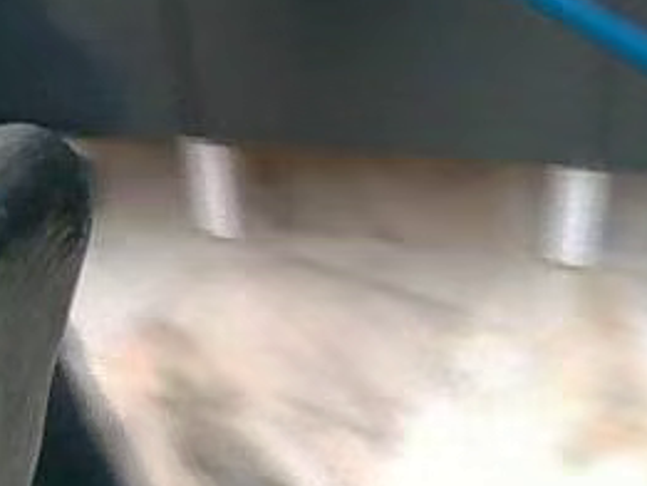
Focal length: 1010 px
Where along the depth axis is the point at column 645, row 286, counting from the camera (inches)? 43.8 in
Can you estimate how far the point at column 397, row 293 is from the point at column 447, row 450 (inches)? 8.0 in
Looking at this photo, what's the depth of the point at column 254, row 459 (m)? 0.993 m
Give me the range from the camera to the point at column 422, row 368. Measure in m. 1.056 m
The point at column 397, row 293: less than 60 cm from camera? No
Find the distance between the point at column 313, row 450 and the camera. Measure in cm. 99.6 cm
